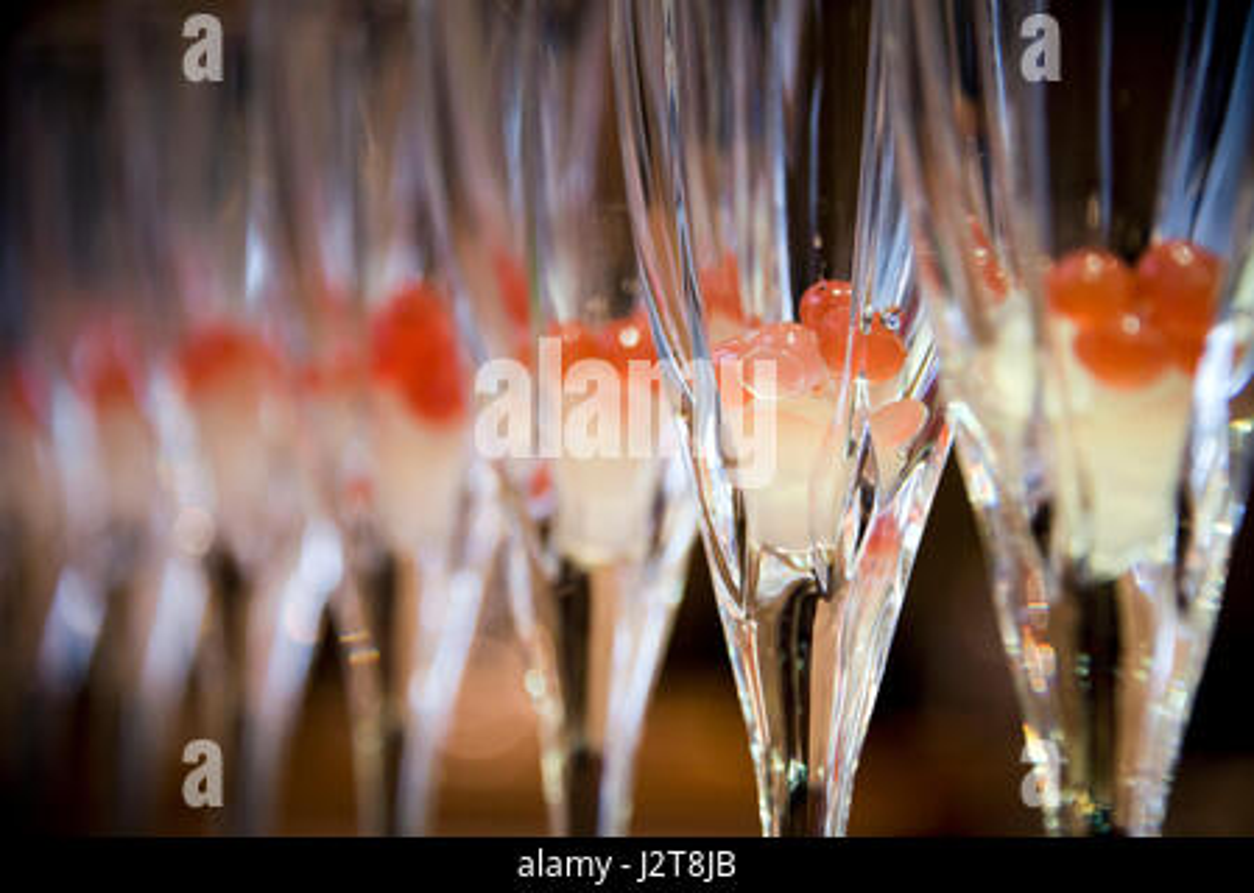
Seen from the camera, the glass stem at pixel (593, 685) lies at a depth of 34.3 cm.
